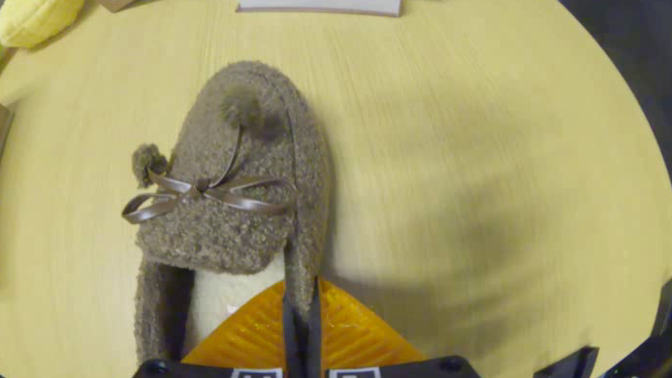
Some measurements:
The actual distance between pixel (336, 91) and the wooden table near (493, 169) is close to 0.136 m.
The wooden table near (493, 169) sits 0.213 m from the camera.
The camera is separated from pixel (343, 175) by 0.216 m.
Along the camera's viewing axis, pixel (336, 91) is 0.234 m out.
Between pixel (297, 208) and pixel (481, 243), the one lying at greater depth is pixel (481, 243).
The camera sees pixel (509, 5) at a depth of 0.259 m.
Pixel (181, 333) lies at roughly 0.160 m from the camera.
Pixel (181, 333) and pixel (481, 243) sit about 0.203 m from each other.
